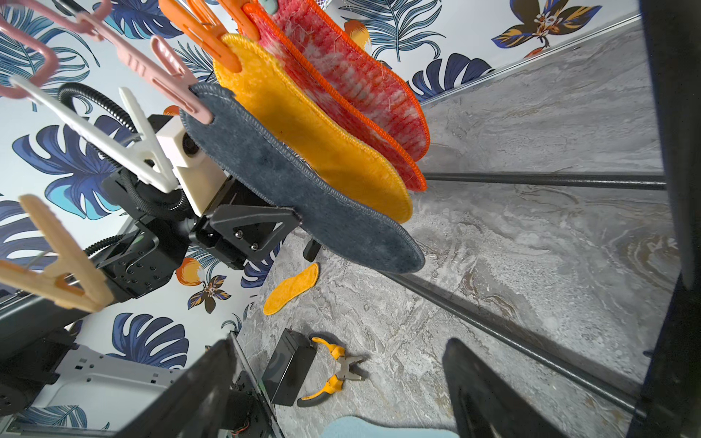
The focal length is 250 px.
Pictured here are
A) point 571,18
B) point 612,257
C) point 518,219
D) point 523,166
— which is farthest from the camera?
point 571,18

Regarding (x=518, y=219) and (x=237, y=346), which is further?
(x=237, y=346)

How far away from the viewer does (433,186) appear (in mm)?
459

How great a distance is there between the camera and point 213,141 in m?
0.146

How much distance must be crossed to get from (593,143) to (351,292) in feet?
1.343

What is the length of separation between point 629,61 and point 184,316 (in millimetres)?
1039

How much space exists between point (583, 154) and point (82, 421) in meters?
1.114

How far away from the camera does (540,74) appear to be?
0.402m

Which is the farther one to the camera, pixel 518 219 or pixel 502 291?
pixel 518 219

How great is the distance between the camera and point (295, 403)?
0.455 metres

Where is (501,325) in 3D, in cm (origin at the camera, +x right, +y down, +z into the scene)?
(18.6, 11.8, 28.1)

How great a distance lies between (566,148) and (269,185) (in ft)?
1.255

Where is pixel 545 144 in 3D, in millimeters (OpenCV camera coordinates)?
(288, -91, 341)

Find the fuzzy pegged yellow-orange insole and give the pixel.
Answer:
(303, 125)

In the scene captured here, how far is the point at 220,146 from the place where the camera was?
14.7cm

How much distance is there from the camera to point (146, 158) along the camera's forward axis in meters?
0.168

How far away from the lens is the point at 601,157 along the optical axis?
286mm

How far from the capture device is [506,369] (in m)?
0.259
